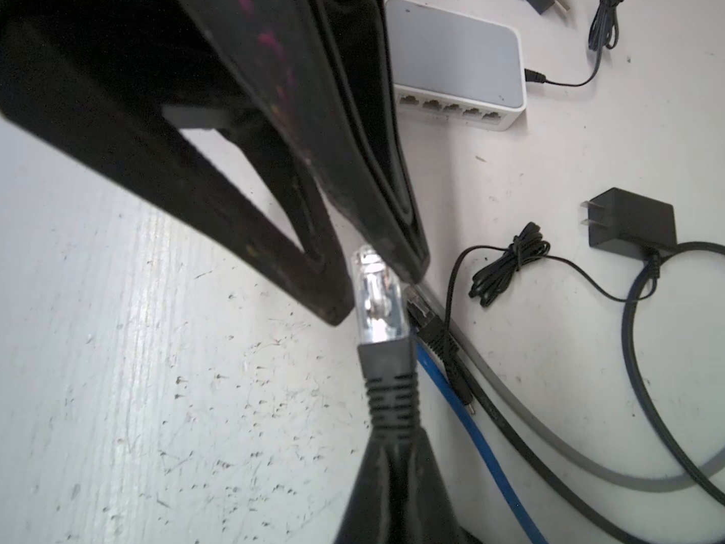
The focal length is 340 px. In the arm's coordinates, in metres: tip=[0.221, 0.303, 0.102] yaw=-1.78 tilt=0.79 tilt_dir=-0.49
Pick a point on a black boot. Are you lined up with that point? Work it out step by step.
Black boot: at (391, 392)
Where the gripper would land if lowered straight down: (347, 401)
Error right in the picture ≈ -0.005 m, after correcting for the viewing angle (in raw pixels, the point is right of the landing spot)
Error up in the picture ≈ 0.014 m
Picture right, in the arm's axes = (cos(yaw), sin(yaw)) = (cos(-1.78), sin(-1.78)) = (-0.208, -0.978)
Picture up, in the arm's axes = (-sin(yaw), cos(yaw)) = (0.978, -0.208)
Move = error right × picture right + error up × picture up = -0.005 × (-0.208, -0.978) + 0.014 × (0.978, -0.208) = (0.015, 0.002) m
New position = tip + move = (0.221, 0.303) + (0.015, 0.002) = (0.236, 0.305) m
Distance to move = √(0.015² + 0.002²) = 0.015 m
Lined up (within 0.02 m)? 0.015 < 0.02, so yes
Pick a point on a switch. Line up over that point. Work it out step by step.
Switch: at (457, 49)
Where the gripper would land if lowered straight down: (347, 401)
Error right in the picture ≈ 0.064 m
Error up in the picture ≈ 0.207 m
Picture right, in the arm's axes = (cos(yaw), sin(yaw)) = (cos(-1.78), sin(-1.78)) = (-0.208, -0.978)
Picture up, in the arm's axes = (-sin(yaw), cos(yaw)) = (0.978, -0.208)
Move = error right × picture right + error up × picture up = 0.064 × (-0.208, -0.978) + 0.207 × (0.978, -0.208) = (0.189, -0.106) m
New position = tip + move = (0.221, 0.303) + (0.189, -0.106) = (0.410, 0.197) m
Distance to move = √(0.189² + (-0.106)²) = 0.217 m
Already lined up (within 0.02 m)? 0.217 ≥ 0.02, so no
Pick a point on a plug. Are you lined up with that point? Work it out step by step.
Plug: at (381, 308)
Where the gripper would land if lowered straight down: (347, 401)
Error right in the picture ≈ -0.008 m, after correcting for the viewing angle (in raw pixels, the point is right of the landing spot)
Error up in the picture ≈ 0.033 m
Picture right, in the arm's axes = (cos(yaw), sin(yaw)) = (cos(-1.78), sin(-1.78)) = (-0.208, -0.978)
Picture up, in the arm's axes = (-sin(yaw), cos(yaw)) = (0.978, -0.208)
Move = error right × picture right + error up × picture up = -0.008 × (-0.208, -0.978) + 0.033 × (0.978, -0.208) = (0.034, 0.001) m
New position = tip + move = (0.221, 0.303) + (0.034, 0.001) = (0.255, 0.304) m
Distance to move = √(0.034² + 0.001²) = 0.034 m
Lined up (within 0.02 m)? 0.034 ≥ 0.02, so no
